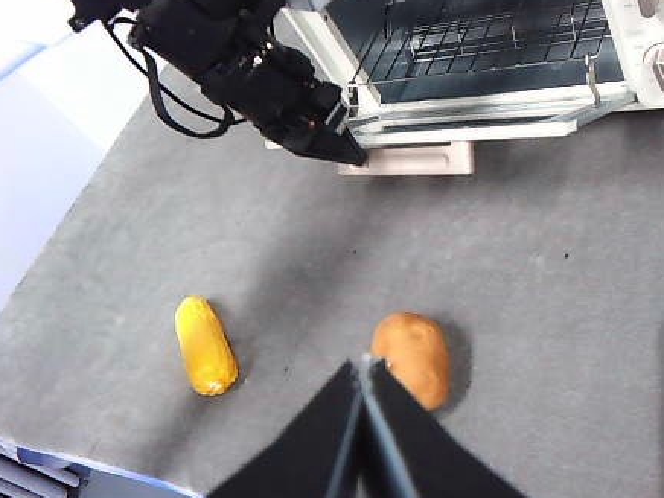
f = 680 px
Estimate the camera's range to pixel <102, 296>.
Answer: Its depth is about 87.5 cm.
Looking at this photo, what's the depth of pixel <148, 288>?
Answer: Pixel <148, 288> sits about 83.6 cm away.
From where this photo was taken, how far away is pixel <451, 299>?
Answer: Somewhere near 59.7 cm.
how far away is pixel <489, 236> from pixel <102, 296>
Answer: 50.6 cm
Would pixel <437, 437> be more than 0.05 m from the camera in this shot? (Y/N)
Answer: Y
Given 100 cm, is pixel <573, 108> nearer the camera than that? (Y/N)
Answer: Y
